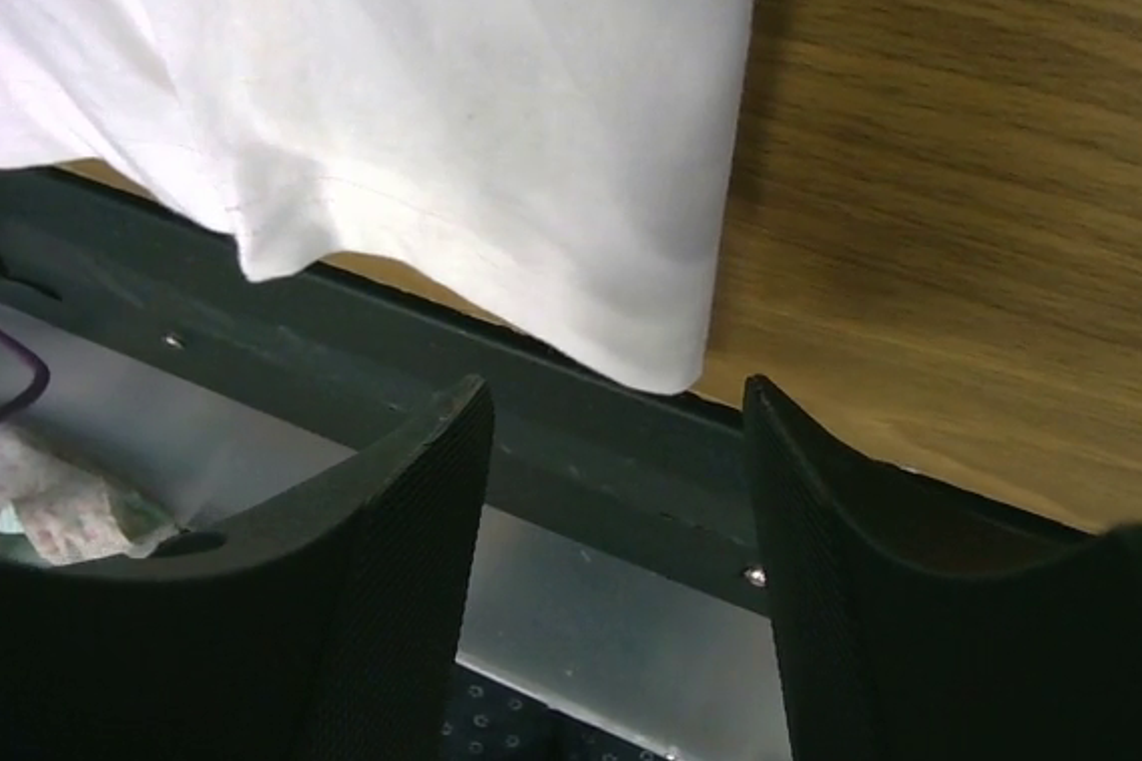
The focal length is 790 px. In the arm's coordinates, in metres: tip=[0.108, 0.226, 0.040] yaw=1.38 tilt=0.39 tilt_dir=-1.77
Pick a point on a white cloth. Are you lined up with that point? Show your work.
White cloth: at (432, 35)
Spot straight below the gripper: (652, 317)
Offset right in the image: about -0.040 m
Offset up in the image: about 0.054 m
Image right, in the arm's axes = (cos(yaw), sin(yaw)) = (cos(1.38), sin(1.38)) = (0.190, 0.982)
Image up, in the arm's axes = (-sin(yaw), cos(yaw)) = (-0.982, 0.190)
Move = offset right * image right + offset up * image up = -0.040 * (0.190, 0.982) + 0.054 * (-0.982, 0.190) = (-0.061, -0.029) m
Goal = tip + move = (0.108, 0.226) + (-0.061, -0.029) = (0.047, 0.197) m
Length of the move = sqrt((-0.061)^2 + (-0.029)^2) = 0.068 m
Lined up (within 0.02 m)? 0.068 >= 0.02, so no
